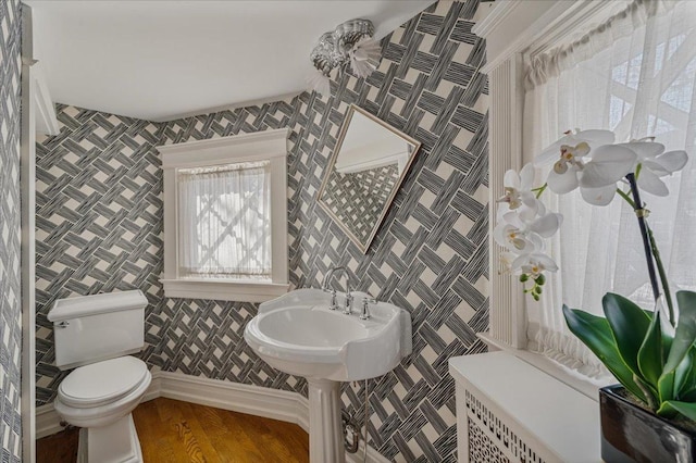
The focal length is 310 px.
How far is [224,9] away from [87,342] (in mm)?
2192

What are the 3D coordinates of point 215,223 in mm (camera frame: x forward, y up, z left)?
(2469, 65, 1055)

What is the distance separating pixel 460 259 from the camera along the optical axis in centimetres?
122

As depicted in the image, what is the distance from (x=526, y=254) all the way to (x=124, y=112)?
116 inches

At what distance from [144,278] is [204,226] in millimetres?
685

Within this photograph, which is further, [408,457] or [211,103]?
[211,103]

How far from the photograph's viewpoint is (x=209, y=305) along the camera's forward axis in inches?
97.6

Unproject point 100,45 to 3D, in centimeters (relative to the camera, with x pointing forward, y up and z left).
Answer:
(158, 95, 127)

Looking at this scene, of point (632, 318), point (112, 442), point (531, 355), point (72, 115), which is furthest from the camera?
point (72, 115)

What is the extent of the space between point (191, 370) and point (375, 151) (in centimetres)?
230

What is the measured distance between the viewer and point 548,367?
0.88 metres

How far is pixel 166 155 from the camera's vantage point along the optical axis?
258 cm

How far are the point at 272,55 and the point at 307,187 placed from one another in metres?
0.80

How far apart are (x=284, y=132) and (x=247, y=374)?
184cm

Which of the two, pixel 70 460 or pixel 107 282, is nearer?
pixel 70 460

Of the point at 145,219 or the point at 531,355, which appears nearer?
the point at 531,355

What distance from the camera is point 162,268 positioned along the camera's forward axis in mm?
2650

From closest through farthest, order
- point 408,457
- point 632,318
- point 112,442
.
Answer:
point 632,318
point 408,457
point 112,442

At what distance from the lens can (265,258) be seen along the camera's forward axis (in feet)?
7.66

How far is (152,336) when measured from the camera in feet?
8.46

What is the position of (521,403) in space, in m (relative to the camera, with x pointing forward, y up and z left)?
(0.72, -0.40, -0.41)

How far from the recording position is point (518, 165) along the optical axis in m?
1.01

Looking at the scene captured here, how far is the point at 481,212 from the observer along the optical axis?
1150 mm
